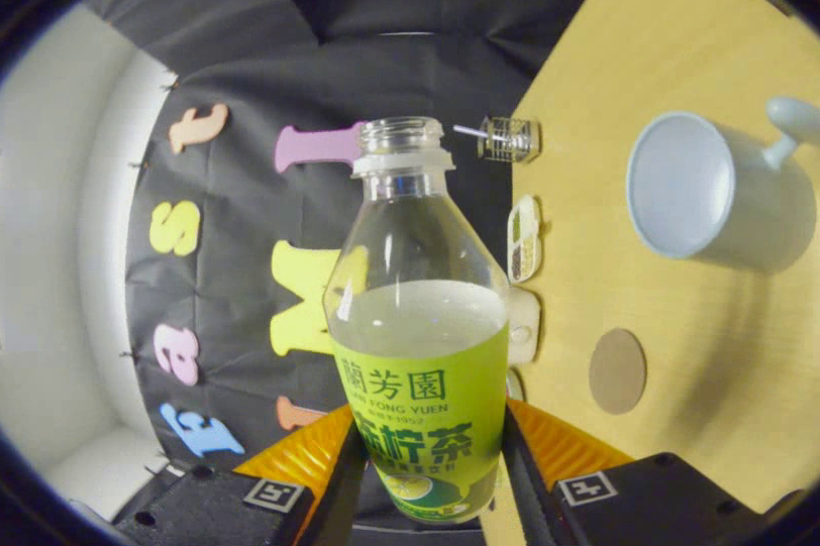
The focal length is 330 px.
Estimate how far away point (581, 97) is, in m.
0.345
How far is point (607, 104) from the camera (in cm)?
28.1
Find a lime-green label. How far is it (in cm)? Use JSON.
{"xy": [427, 402], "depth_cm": 8.9}
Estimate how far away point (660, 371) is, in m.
0.199
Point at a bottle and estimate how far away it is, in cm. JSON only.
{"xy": [413, 301], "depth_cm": 8.8}
